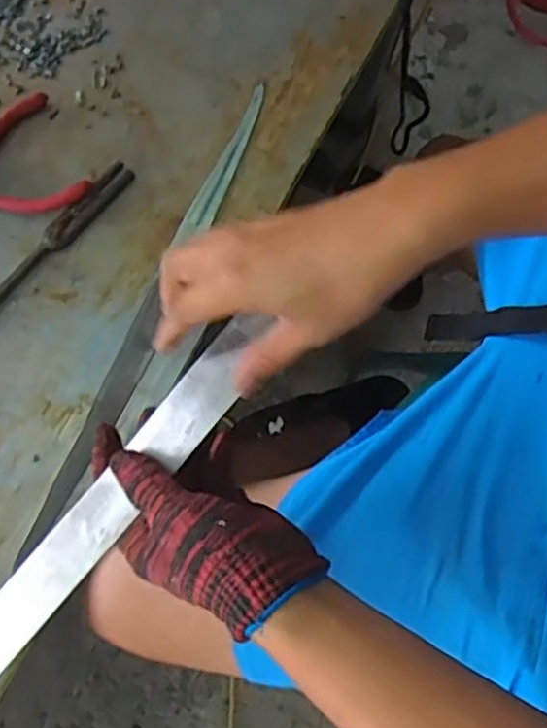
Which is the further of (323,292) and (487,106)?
(487,106)

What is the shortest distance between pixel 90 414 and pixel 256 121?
0.872 feet

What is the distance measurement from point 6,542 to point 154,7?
44.1 cm

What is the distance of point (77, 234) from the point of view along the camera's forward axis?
0.535 m

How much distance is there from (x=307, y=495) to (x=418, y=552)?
0.087 m

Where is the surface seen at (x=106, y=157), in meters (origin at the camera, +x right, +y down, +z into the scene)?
(-0.134, -0.166, 0.546)

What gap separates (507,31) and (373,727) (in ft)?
4.597

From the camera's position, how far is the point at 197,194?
0.546 meters

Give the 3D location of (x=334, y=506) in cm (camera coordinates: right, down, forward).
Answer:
(4.3, 9.9, 50.1)

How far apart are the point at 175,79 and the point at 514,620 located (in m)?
0.467

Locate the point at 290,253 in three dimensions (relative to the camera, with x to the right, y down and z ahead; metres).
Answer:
(0.008, -0.056, 0.349)

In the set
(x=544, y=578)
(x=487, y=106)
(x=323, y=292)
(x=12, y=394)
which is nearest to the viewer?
(x=323, y=292)

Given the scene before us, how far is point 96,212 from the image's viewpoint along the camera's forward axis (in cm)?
53.7

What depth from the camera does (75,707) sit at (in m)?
1.217

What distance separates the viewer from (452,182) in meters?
0.341

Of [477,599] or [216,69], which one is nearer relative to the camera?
[477,599]

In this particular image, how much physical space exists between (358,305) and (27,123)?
348mm

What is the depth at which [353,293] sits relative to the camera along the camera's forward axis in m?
0.354

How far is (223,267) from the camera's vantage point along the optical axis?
0.362 meters

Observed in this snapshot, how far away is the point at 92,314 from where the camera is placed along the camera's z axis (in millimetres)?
535

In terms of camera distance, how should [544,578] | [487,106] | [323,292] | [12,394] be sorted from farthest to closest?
[487,106] > [12,394] > [544,578] > [323,292]

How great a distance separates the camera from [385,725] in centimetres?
35.7

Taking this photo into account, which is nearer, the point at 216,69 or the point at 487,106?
the point at 216,69
